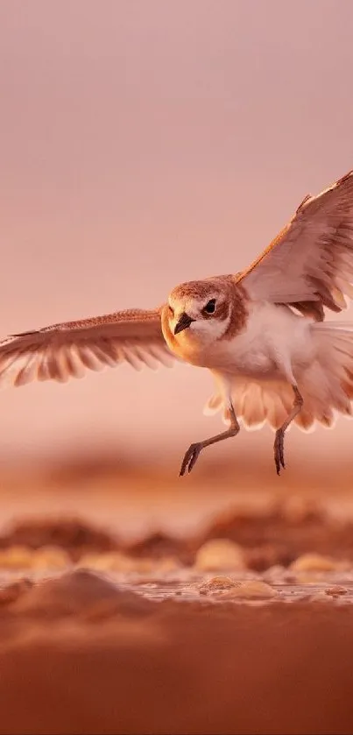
the small stone near (x=315, y=563) depth: 77.3 centimetres
the point at (x=274, y=542) depth: 87.6 centimetres
the point at (x=258, y=526) depth: 91.3 centimetres
the point at (x=271, y=260) depth: 62.9 centimetres
the point at (x=103, y=592) depth: 55.9 centimetres
d(the point at (x=274, y=542), the small stone near (x=315, y=563)): 10.4 centimetres
direct distance the point at (x=258, y=526)–the point at (x=103, y=592): 36.2 centimetres
